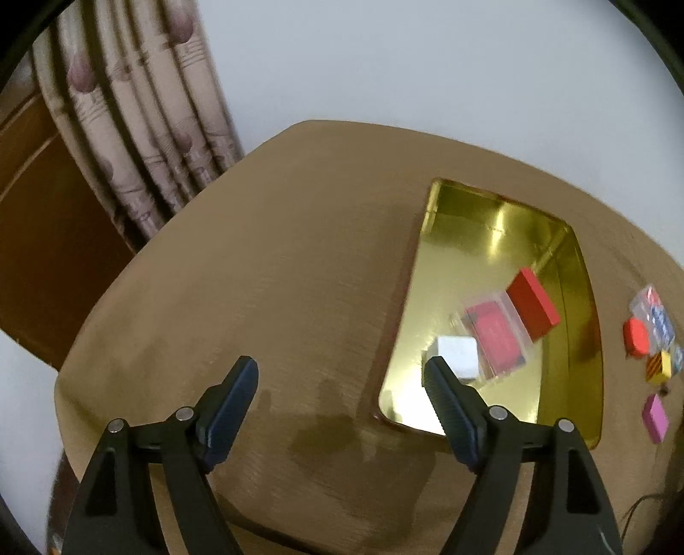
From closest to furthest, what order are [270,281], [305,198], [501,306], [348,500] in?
[348,500] < [501,306] < [270,281] < [305,198]

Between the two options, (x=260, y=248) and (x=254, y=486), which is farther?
(x=260, y=248)

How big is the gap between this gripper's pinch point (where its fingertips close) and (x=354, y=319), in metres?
0.077

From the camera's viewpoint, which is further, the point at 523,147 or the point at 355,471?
the point at 523,147

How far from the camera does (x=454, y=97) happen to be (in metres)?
0.333

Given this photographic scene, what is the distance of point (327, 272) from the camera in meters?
0.235

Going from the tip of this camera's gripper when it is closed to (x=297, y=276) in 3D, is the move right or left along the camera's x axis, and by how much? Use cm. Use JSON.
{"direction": "left", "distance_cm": 3.9}

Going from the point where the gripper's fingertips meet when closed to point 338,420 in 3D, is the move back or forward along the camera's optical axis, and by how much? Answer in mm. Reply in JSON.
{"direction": "forward", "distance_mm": 32}

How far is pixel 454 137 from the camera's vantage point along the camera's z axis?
395mm

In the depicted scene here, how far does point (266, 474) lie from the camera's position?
142 mm

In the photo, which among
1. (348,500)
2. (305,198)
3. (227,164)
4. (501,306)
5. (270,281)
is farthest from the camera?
(227,164)

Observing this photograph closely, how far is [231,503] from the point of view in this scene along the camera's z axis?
0.417 ft

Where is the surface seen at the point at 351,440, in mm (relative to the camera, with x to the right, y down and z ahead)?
(6, 98, 154)

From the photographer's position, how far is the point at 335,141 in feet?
1.312

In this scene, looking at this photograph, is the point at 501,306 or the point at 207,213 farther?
the point at 207,213

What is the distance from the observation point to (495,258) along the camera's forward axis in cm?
22.9

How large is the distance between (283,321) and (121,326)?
0.202 meters

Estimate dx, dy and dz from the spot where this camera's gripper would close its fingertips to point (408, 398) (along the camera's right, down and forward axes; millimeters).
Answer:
(46, 39, 36)

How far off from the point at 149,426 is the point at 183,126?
73.9cm

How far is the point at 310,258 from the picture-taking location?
0.247 metres

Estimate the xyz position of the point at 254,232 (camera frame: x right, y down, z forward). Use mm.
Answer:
(-96, -66, 277)

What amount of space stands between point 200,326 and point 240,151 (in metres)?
0.682

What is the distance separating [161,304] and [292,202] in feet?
0.629

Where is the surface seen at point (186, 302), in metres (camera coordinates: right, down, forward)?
(-0.154, 0.011, 0.230)

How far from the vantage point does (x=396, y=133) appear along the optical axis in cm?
40.8

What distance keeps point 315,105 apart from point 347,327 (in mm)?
513

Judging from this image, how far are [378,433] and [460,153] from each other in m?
0.416
